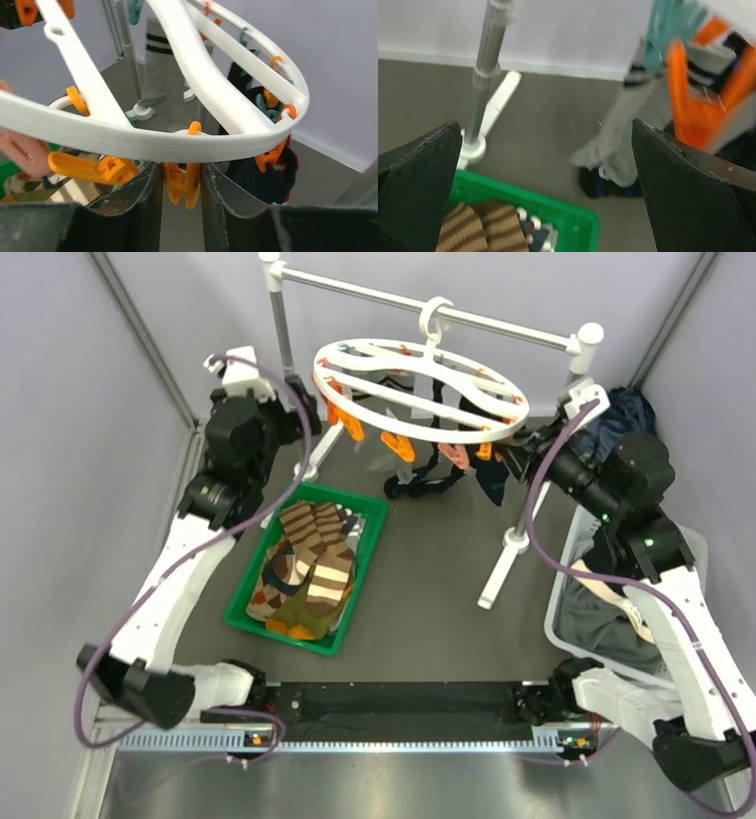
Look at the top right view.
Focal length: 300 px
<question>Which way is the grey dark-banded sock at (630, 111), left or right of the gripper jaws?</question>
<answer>right</answer>
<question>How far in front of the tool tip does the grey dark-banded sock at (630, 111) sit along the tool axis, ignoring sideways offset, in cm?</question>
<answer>10.6</answer>
